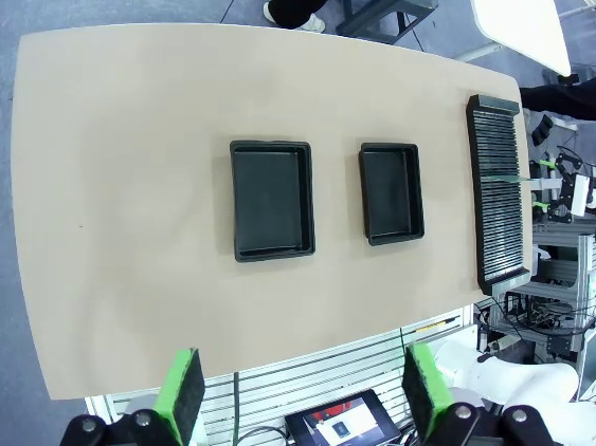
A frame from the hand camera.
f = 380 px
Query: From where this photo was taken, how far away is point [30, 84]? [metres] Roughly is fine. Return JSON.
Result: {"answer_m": 0.46}
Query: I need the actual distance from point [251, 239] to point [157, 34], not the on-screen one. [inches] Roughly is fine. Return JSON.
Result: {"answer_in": 15}
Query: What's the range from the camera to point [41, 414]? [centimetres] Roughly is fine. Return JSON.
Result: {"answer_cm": 116}
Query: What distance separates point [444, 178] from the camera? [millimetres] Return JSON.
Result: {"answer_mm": 800}
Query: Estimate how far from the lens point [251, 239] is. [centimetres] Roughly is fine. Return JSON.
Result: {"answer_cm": 62}
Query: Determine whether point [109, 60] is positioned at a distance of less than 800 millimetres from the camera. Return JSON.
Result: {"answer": true}
